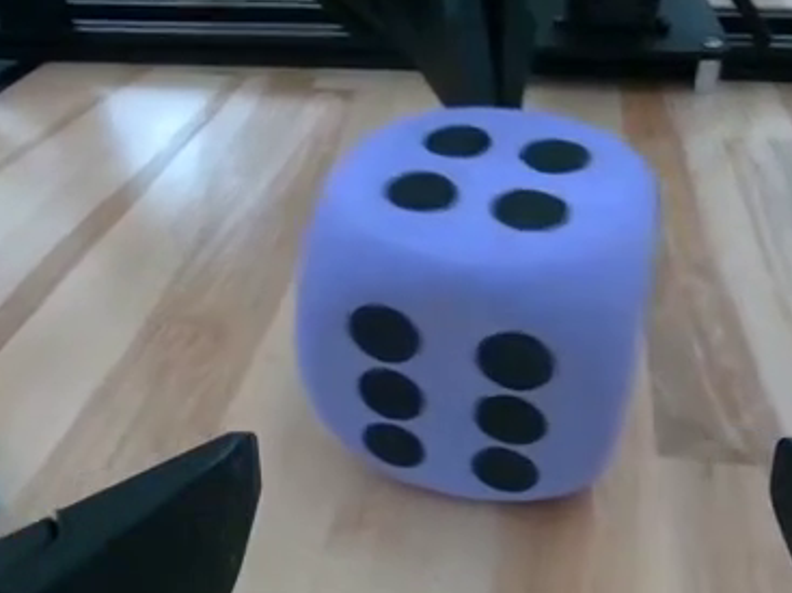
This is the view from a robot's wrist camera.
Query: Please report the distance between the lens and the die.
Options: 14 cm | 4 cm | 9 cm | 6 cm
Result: 14 cm
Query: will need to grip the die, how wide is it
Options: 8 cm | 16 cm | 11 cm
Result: 8 cm
